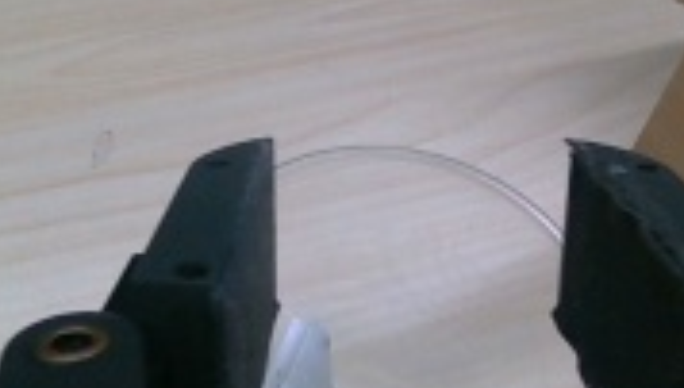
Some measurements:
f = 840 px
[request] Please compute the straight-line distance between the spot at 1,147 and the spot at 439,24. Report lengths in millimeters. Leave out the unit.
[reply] 169
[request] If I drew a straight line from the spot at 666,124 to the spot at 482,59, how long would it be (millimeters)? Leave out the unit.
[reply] 83
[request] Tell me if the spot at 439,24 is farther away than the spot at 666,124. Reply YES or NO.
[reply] YES
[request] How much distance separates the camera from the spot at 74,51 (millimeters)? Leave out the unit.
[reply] 299
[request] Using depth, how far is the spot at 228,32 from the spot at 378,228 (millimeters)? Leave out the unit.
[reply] 172
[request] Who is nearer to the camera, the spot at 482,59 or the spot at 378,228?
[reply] spot at 378,228
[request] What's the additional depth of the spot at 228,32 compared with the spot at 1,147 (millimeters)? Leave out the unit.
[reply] 46
